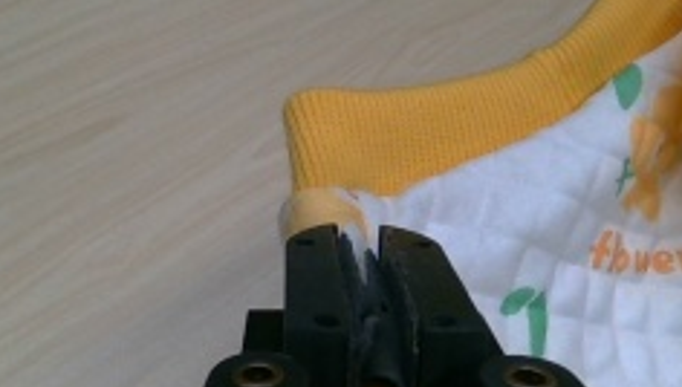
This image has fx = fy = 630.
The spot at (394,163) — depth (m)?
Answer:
approximately 0.116 meters
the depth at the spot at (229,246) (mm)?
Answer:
approximately 251 millimeters
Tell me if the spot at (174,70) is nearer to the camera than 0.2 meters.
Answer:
no
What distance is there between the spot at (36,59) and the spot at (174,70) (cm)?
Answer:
approximately 6.8 centimeters
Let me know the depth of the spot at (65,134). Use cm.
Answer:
approximately 27.8 centimeters
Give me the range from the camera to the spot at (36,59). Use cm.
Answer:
approximately 30.4 centimeters
